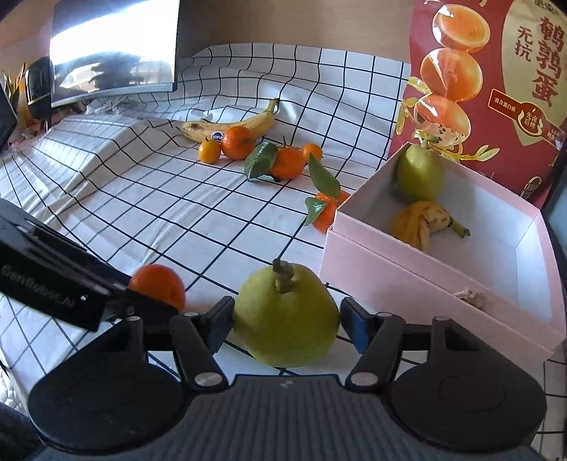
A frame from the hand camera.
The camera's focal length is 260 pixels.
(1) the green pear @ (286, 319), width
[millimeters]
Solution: Roughly 49 millimeters.
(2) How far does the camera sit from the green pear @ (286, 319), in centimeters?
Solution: It's about 11.3 centimeters away.
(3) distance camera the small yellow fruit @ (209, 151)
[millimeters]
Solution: I'd estimate 332 millimeters.
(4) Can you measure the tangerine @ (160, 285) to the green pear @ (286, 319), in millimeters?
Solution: Around 88 millimeters, point to point.
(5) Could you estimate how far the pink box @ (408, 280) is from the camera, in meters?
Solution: The depth is 0.155 meters.
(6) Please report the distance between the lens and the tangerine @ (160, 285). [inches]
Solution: About 5.9 inches from the camera.
